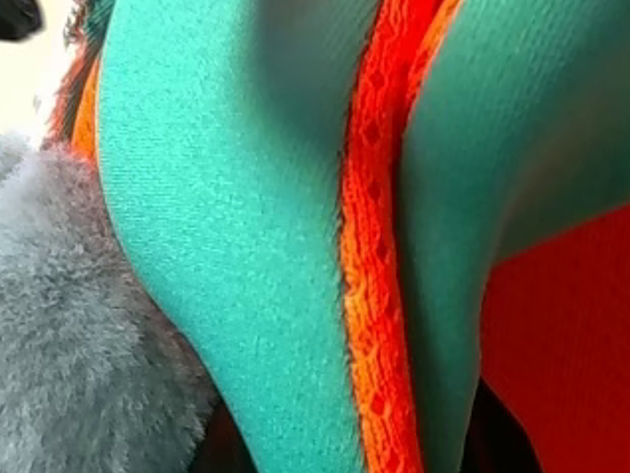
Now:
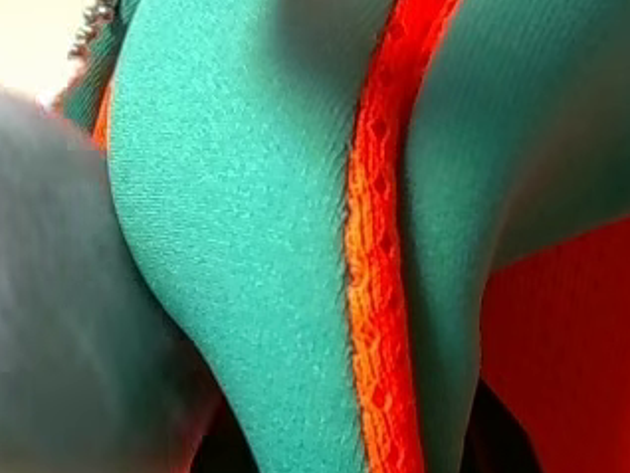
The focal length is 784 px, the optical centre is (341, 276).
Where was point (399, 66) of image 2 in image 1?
moved
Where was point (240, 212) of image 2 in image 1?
moved
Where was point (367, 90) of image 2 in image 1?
moved
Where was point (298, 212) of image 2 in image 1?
moved
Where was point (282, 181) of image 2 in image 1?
moved
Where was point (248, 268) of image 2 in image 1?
moved
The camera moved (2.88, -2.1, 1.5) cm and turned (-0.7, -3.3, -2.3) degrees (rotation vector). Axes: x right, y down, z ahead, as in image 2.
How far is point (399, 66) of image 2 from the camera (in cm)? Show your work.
Match in image 1: it moved, so can't triangulate
Depth ~ 6.9 cm
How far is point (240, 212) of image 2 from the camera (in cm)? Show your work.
Match in image 1: it moved, so can't triangulate
Depth ~ 7.3 cm
